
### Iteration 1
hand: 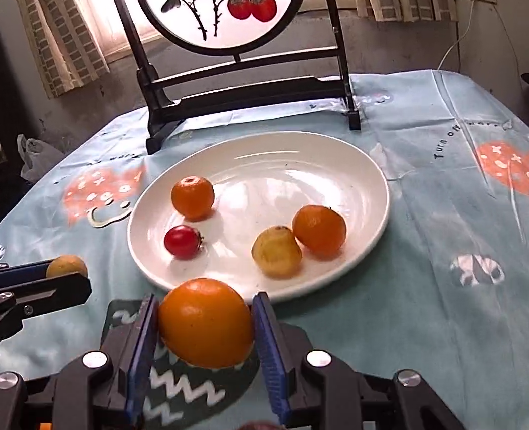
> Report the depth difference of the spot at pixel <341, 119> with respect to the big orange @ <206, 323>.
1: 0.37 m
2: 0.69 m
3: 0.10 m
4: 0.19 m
1: 0.37 m
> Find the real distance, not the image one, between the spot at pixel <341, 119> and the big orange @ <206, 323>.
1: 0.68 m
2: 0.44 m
2: 0.44 m
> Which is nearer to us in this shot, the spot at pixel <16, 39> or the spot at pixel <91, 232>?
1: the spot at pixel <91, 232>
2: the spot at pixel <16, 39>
1: the spot at pixel <91, 232>
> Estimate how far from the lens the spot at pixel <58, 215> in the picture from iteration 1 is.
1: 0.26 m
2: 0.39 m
2: 0.39 m

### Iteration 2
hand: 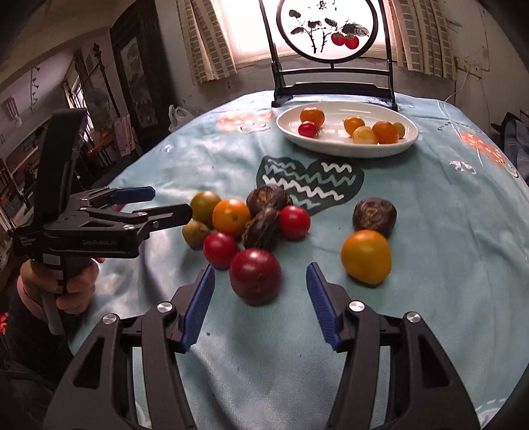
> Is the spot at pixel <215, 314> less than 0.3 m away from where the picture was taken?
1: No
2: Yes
2: Yes
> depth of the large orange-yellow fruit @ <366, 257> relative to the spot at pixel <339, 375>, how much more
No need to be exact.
0.03 m
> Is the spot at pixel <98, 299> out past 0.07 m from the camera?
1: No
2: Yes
2: Yes
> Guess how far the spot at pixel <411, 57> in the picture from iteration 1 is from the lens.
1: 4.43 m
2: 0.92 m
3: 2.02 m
2: 0.92 m
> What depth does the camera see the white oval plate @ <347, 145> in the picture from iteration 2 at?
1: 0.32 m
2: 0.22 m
2: 0.22 m
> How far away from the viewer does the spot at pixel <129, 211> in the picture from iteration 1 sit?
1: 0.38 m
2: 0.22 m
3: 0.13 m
1: 0.38 m
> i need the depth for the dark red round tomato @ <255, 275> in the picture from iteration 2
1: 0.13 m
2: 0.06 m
1: 0.13 m
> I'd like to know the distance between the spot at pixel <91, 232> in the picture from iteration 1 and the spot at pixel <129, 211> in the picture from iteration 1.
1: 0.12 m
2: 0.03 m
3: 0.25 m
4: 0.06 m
4: 0.06 m
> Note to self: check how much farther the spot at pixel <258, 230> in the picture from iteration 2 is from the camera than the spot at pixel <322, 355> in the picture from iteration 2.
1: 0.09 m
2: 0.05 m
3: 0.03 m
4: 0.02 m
2: 0.05 m
